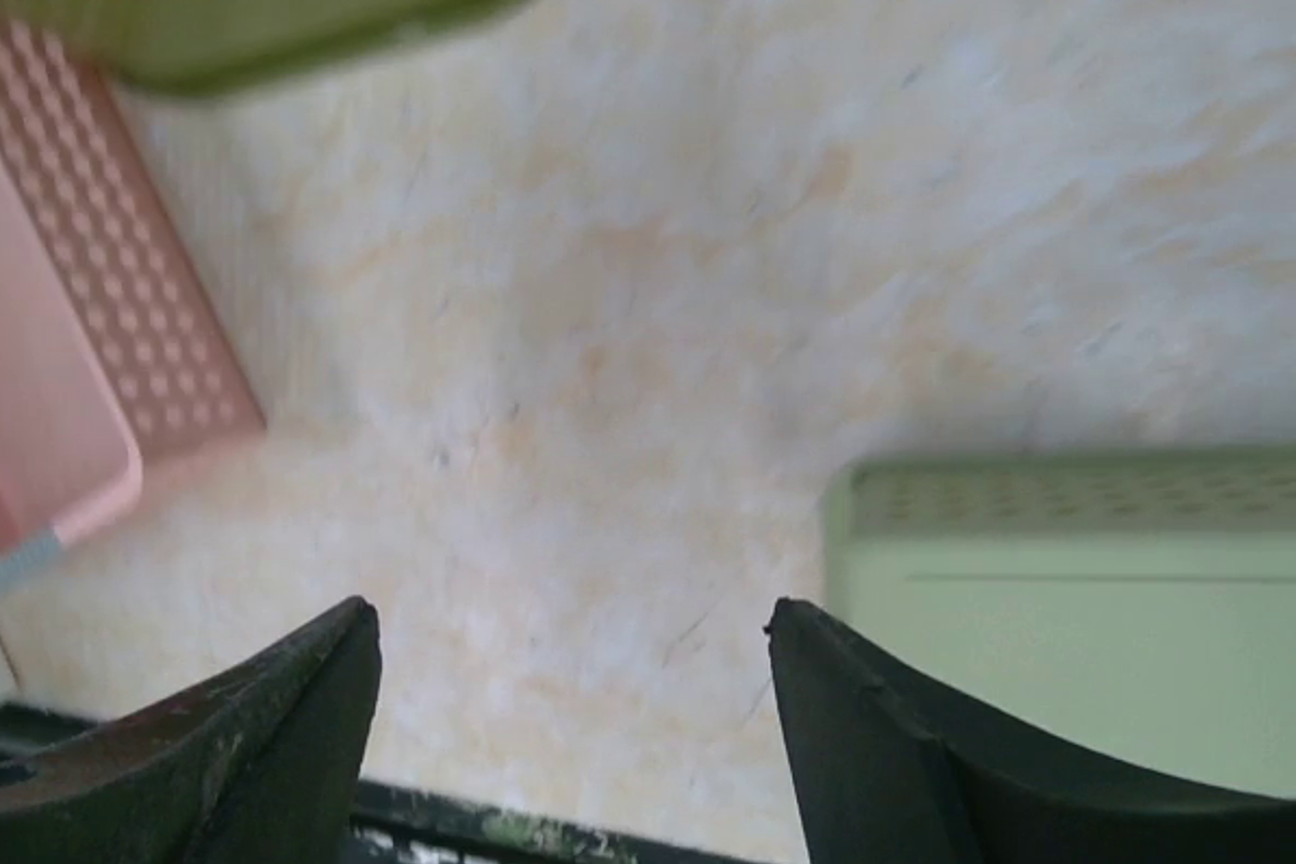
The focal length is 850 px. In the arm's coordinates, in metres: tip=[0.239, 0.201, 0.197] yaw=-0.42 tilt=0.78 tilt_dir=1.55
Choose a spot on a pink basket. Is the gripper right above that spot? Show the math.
Pink basket: pixel (33, 174)
Going straight down, the gripper lands at: (767, 473)
Offset right in the image ≈ -0.284 m
Offset up in the image ≈ 0.114 m
Image right, in the arm's axes = (cos(yaw), sin(yaw)) = (cos(-0.42), sin(-0.42)) = (0.913, -0.408)
Image up, in the arm's axes = (-sin(yaw), cos(yaw)) = (0.408, 0.913)
Move = offset right × image right + offset up × image up = -0.284 × (0.913, -0.408) + 0.114 × (0.408, 0.913) = (-0.213, 0.220) m
New position = tip + move = (0.239, 0.201) + (-0.213, 0.220) = (0.026, 0.421) m
Distance to move = √((-0.213)² + 0.220²) = 0.306 m
Lined up (within 0.02 m)? 0.306 ≥ 0.02, so no
